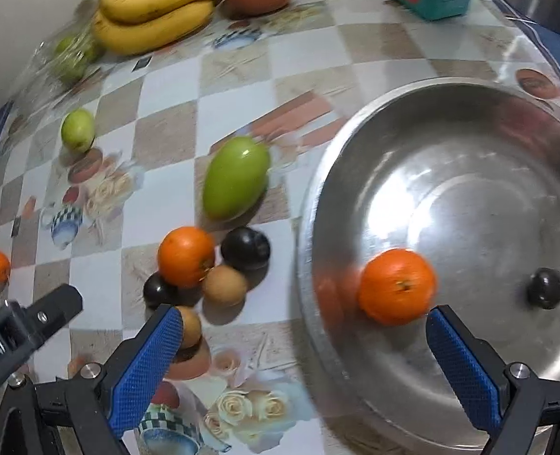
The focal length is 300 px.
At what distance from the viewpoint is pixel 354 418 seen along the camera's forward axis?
144 mm

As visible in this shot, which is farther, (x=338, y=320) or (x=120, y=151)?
(x=120, y=151)

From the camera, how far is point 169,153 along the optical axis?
0.744ft

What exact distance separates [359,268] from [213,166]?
0.105 metres

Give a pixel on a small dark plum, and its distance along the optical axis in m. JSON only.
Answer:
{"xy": [546, 288], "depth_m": 0.121}

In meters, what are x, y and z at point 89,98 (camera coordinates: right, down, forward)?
(-0.235, -0.154, 0.286)

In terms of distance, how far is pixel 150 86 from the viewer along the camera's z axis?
0.854 feet

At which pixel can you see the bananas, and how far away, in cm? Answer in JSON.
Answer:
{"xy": [162, 3], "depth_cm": 24.0}

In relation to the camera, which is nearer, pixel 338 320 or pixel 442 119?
pixel 338 320

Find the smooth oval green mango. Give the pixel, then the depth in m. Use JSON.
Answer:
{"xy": [235, 175], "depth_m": 0.170}

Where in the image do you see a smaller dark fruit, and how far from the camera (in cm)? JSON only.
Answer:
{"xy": [159, 291], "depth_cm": 16.8}

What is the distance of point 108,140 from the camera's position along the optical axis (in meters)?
0.252

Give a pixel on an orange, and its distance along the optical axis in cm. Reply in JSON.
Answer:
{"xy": [397, 285], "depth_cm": 13.1}

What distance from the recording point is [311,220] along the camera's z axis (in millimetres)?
151

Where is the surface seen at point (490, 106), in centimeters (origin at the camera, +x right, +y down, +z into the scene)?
(14.7, -8.6, 16.0)

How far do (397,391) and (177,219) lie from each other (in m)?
0.180

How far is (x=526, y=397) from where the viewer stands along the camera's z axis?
0.159 ft

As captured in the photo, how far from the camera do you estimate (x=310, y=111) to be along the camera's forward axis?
8.28 inches

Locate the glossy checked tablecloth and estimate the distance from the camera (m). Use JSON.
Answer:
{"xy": [303, 48], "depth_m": 0.233}

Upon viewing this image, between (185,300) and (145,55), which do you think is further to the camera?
(145,55)

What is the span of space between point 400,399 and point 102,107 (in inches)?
14.61

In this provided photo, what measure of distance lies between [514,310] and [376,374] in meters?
0.098

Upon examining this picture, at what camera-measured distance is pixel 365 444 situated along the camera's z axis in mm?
136
